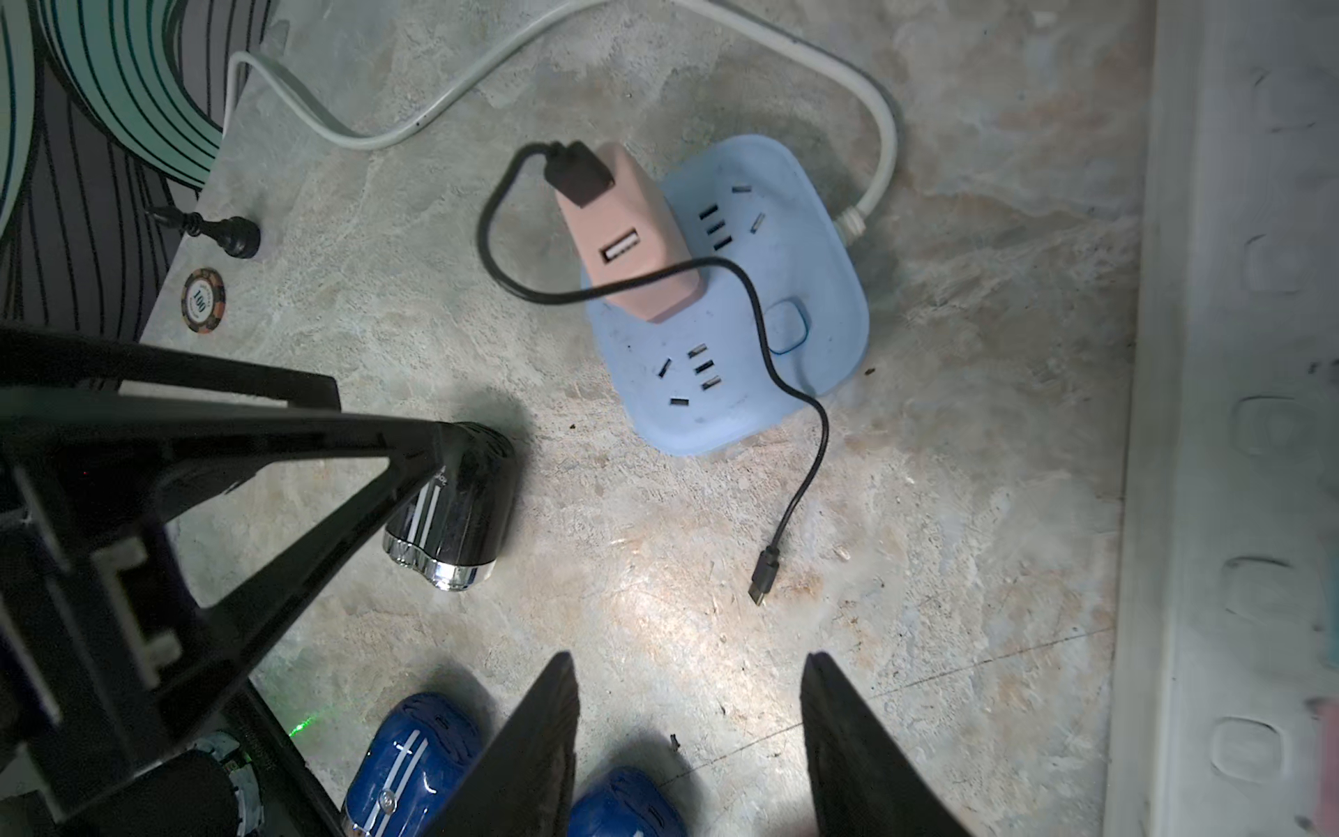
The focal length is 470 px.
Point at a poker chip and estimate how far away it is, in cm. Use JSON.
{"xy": [202, 294], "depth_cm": 32.1}
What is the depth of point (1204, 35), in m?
0.134
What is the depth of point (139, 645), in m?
0.087
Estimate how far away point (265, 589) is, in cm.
10.9
